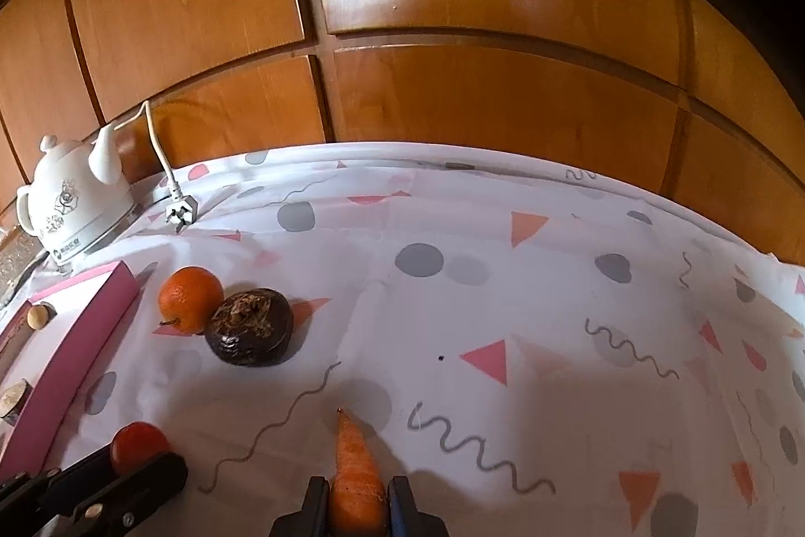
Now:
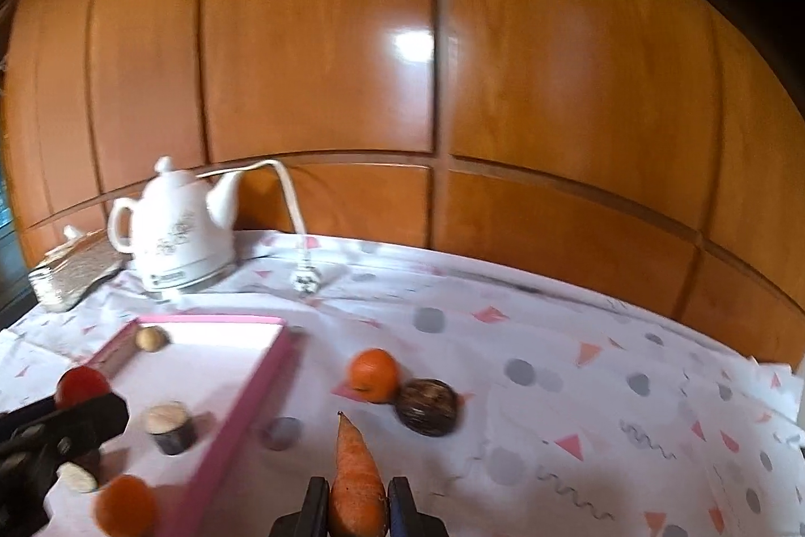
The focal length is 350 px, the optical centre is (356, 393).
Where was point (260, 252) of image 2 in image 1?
[159, 195]
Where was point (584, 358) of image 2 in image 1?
[522, 233]
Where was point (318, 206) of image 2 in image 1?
[207, 130]
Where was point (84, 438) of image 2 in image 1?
on the gripper
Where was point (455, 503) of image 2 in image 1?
[263, 469]
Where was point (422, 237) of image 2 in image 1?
[323, 132]
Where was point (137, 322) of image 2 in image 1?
[29, 303]
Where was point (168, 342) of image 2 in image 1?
[53, 315]
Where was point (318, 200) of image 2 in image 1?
[206, 125]
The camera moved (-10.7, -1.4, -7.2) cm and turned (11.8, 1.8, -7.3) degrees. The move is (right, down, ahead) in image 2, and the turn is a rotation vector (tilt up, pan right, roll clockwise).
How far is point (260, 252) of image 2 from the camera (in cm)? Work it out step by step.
Same point in image 1: (159, 195)
Lens distortion: too large to triangulate
Depth ≈ 48.3 cm
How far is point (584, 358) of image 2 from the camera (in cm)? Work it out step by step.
Same point in image 1: (522, 233)
Lens distortion: too large to triangulate
Depth ≈ 28.2 cm
